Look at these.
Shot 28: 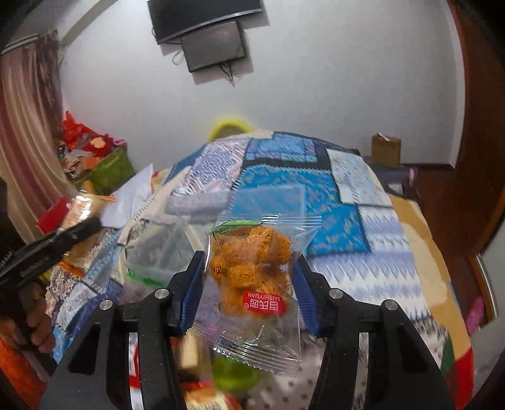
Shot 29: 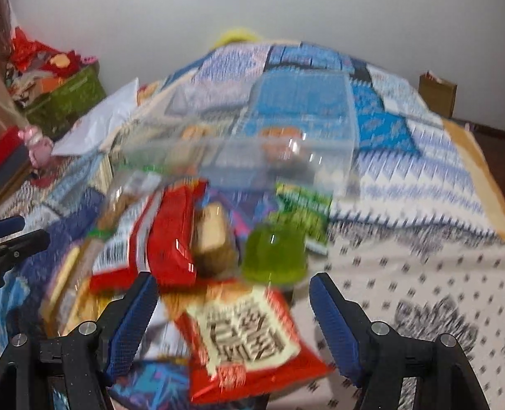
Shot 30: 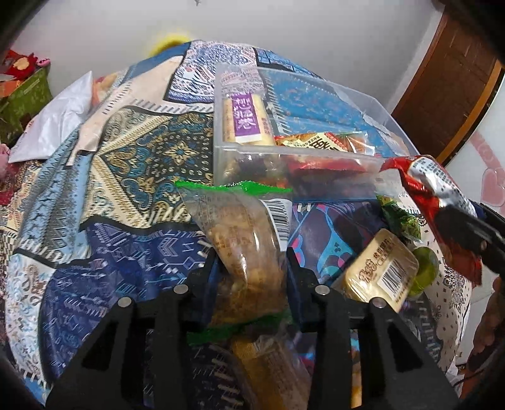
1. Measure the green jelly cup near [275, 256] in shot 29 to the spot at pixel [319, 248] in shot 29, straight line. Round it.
5 centimetres
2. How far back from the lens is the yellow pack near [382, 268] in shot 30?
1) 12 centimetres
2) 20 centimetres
1
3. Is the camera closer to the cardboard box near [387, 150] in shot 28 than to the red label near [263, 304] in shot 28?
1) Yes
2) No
2
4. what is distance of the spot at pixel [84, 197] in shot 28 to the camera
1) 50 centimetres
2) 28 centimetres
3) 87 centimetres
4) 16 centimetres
4
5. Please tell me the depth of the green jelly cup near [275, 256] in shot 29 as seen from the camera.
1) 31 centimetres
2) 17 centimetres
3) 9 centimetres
2
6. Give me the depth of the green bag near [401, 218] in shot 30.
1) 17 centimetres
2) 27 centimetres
1
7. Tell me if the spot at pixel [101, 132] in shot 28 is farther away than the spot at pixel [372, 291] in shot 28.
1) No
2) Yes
2
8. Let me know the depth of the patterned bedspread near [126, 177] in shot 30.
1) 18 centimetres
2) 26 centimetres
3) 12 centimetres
1
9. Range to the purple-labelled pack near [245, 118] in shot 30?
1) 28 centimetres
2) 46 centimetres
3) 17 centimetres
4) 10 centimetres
3
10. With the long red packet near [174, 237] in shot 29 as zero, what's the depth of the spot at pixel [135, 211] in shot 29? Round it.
4 centimetres
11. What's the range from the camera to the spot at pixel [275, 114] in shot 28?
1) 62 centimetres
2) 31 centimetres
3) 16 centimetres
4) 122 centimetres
4
